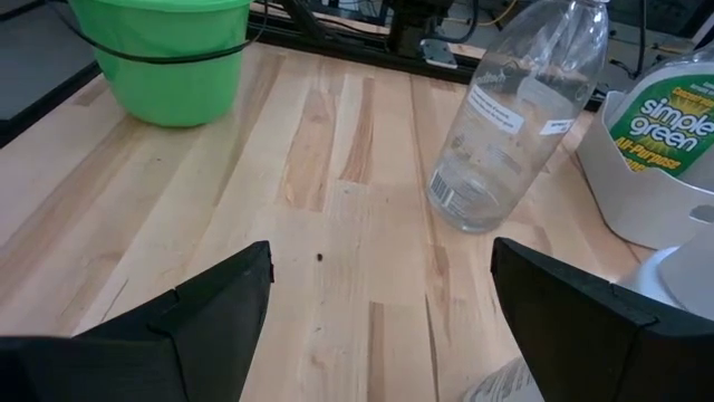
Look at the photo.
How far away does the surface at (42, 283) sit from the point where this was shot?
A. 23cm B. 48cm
A.

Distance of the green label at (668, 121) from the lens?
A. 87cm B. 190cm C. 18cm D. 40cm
D.

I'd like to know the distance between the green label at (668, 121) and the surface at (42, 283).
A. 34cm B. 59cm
B.

